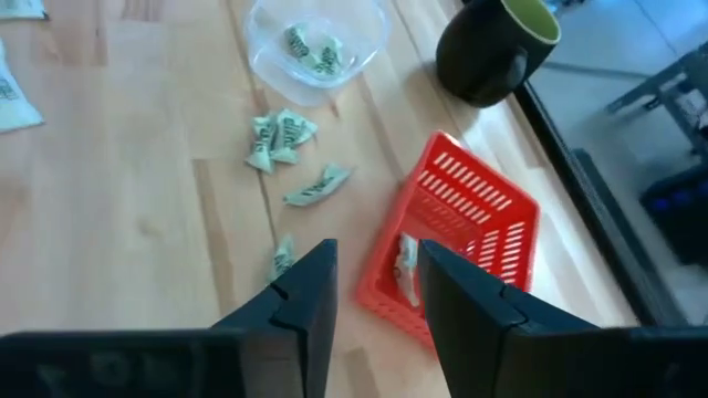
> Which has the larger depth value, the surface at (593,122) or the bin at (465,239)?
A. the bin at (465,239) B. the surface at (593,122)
B. the surface at (593,122)
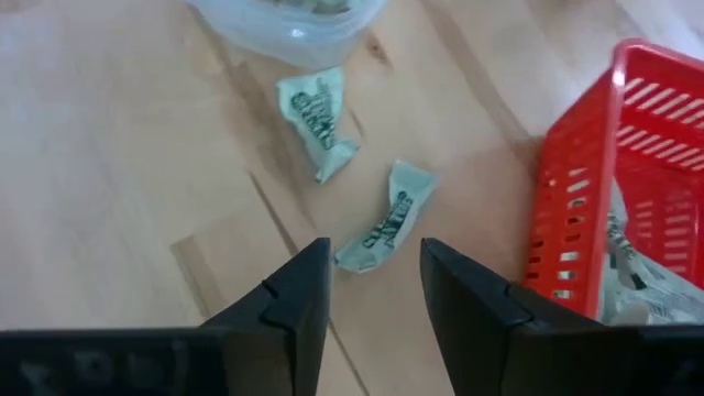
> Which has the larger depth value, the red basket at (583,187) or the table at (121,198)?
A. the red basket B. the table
B. the table
